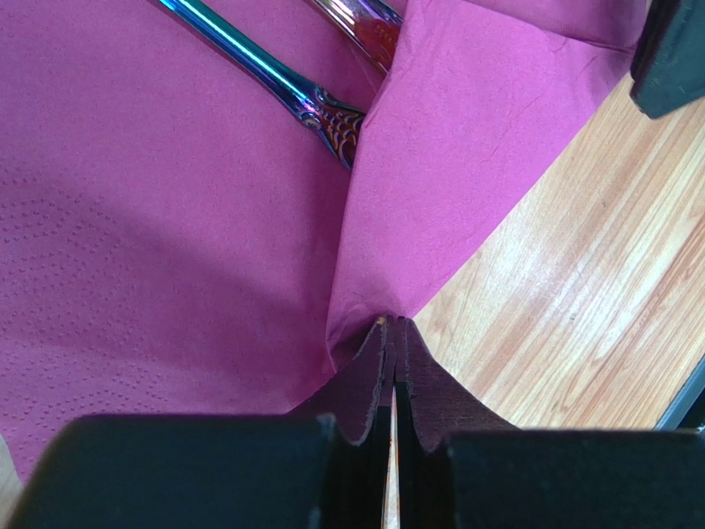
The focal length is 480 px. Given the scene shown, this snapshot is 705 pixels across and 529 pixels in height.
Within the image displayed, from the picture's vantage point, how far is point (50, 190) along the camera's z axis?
0.113 meters

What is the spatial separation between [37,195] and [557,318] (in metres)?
0.170

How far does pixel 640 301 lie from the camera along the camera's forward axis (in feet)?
0.650

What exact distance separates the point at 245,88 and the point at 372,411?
0.084 meters

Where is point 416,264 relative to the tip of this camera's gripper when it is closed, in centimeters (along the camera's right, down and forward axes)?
(0.7, -2.0, 0.1)

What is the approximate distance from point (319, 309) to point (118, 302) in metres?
0.053

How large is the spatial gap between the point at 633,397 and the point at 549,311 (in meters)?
0.085

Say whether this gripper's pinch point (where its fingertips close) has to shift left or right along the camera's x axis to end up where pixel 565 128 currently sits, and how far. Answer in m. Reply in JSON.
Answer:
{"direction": "right", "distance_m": 0.057}

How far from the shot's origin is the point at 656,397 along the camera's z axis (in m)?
0.226

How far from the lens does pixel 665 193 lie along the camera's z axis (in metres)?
0.183

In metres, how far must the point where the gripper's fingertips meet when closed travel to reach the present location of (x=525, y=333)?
0.061

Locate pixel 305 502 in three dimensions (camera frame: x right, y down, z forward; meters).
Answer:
(-0.003, 0.015, 0.030)

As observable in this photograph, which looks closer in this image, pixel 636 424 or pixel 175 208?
pixel 175 208

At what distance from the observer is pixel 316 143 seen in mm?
129

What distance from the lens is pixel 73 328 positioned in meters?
0.121

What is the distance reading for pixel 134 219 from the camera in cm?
12.0

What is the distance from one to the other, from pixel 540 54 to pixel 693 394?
210 mm

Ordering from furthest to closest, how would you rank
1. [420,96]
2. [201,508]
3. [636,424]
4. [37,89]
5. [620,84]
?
1. [636,424]
2. [620,84]
3. [420,96]
4. [37,89]
5. [201,508]

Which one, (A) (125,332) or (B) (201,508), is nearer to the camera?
(B) (201,508)

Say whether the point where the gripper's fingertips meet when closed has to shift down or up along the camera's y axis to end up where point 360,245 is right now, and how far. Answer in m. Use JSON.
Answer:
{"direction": "up", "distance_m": 0.026}

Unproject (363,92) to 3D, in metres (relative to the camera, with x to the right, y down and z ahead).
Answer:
(0.003, -0.046, 0.129)

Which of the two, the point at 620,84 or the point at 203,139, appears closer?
the point at 203,139

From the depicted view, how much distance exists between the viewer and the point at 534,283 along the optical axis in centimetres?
17.2

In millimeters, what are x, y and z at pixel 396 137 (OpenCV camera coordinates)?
(13, -36, 134)

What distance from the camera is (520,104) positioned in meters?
0.144

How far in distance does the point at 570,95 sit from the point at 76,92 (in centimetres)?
13.7

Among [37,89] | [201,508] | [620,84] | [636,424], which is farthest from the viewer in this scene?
[636,424]
